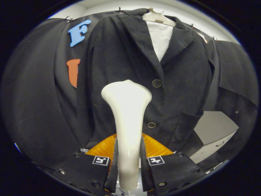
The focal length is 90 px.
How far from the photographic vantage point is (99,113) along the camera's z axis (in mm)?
213

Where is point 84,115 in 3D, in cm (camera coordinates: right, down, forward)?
(-13.7, 6.1, 23.1)

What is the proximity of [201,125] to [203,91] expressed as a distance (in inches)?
9.07

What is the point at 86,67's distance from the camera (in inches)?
7.89

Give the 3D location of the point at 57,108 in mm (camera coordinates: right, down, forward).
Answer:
(-736, 114, 641)

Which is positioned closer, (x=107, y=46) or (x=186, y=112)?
(x=107, y=46)

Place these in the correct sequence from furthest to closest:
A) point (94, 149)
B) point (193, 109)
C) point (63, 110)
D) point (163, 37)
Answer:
point (63, 110) → point (193, 109) → point (163, 37) → point (94, 149)

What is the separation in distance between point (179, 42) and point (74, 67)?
77.7 cm

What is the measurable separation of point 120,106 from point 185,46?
0.247 meters

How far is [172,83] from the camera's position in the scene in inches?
7.82

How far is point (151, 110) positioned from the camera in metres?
0.212

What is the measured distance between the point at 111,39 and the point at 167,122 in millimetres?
299

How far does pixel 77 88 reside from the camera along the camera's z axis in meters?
0.220

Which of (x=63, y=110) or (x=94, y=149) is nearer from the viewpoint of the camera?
(x=94, y=149)

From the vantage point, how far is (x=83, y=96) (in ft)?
0.721

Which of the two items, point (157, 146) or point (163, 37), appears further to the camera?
point (163, 37)

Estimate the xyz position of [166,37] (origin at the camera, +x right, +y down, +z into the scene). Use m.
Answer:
(0.095, -0.184, 0.159)

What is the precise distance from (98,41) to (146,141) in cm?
27.0

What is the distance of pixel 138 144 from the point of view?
0.102 m

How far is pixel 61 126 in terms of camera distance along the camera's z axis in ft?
2.110

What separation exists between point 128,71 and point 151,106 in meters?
0.110

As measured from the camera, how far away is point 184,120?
0.737 feet

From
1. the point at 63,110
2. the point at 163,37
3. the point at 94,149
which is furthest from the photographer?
the point at 63,110
